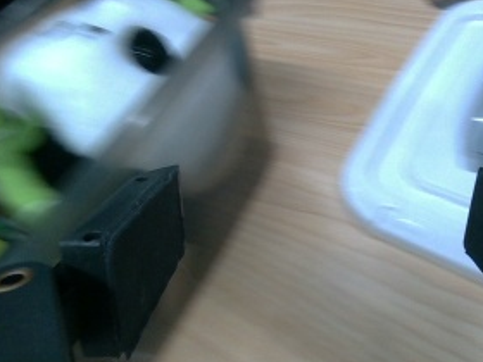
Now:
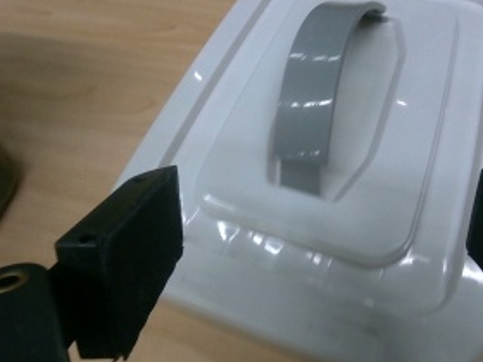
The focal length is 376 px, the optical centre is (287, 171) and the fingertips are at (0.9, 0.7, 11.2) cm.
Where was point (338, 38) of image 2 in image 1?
out of view
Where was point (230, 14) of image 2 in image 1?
[418, 48]
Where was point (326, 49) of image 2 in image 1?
out of view
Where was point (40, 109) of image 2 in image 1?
[278, 109]
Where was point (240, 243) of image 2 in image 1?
[442, 207]
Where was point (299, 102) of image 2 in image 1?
out of view
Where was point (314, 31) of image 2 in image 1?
out of view
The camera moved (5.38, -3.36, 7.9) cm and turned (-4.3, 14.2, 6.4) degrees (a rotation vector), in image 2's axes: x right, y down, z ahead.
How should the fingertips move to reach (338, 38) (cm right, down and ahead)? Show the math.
Match in image 1: out of view, so can't triangulate
Estimated depth ~ 15.8 cm
Right of the camera = (x - centre x) * depth / focal length = (338 - 287) * 15.8 / 376 = 2.1 cm
Down from the camera = (y - centre y) * depth / focal length = (38 - 171) * 15.8 / 376 = -5.6 cm
Offset = (right, down, depth) - fingertips = (2.1, -5.6, 15.8) - (0.9, 0.7, 11.2) = (1.2, -6.3, 4.6) cm
If I closed now, would that point be between the fingertips? no
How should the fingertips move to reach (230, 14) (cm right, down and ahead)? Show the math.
Match in image 1: (418, 48)
Lens distortion: small
Without the rotation = (418, 48) rotated by (4.3, -14.2, -6.4) degrees = (307, 14)
Disparity in x = 307 - 230 = 77 px
Pixels from centre = 307 - 287 = 20 px
Depth = (focal length * move right - pixels from centre * move ahead) / disparity = (376 * 5.38 - 20 * 7.9) / 77 = (2022.88 - 158) / 77 = 1864.88 / 77 = 24.2 cm
Right of the camera = (x - centre x) * depth / focal length = (230 - 287) * 24.2 / 376 = -3.7 cm
Down from the camera = (y - centre y) * depth / focal length = (14 - 171) * 24.2 / 376 = -10.1 cm
Offset = (right, down, depth) - fingertips = (-3.7, -10.1, 24.2) - (0.9, 0.7, 11.2) = (-4.6, -10.8, 13.0) cm
If I closed now, would that point be between the fingertips? no
